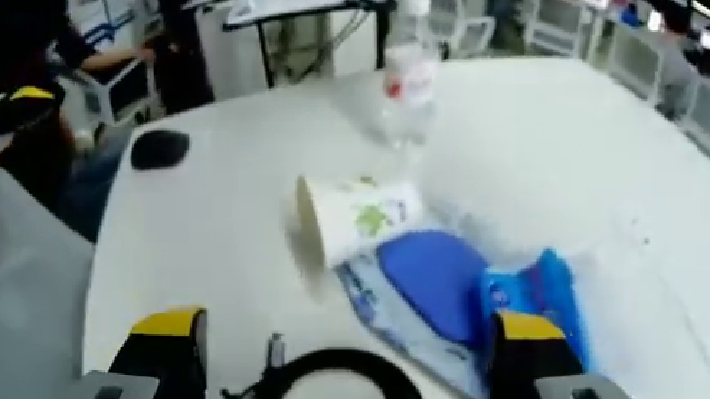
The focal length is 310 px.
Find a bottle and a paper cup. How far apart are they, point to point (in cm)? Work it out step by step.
Bottle: pixel (412, 55), depth: about 28.4 cm
Paper cup: pixel (349, 218), depth: about 20.6 cm
Offset across the image: about 16.5 cm
Depth offset = 28.4 - 20.6 = 7.8 cm
Total distance = sqrt(offset across the image^2 + depth offset^2) = sqrt(16.5^2 + 7.8^2) = 18.3 cm
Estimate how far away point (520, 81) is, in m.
0.53
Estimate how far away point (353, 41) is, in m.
1.74
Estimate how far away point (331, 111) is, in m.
0.44
